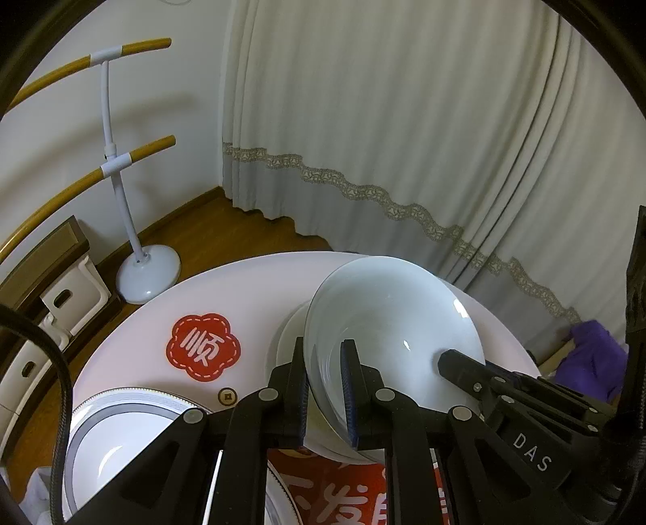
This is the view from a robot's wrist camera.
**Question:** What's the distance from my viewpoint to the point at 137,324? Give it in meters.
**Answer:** 0.212 m

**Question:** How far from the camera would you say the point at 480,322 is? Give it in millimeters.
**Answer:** 281 mm

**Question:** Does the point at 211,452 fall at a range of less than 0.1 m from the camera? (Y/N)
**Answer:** Y

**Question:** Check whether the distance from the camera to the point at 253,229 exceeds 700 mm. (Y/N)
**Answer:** Y

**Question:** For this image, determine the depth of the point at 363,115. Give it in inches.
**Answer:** 32.0 in

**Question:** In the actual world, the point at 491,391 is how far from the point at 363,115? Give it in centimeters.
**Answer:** 100.4 cm

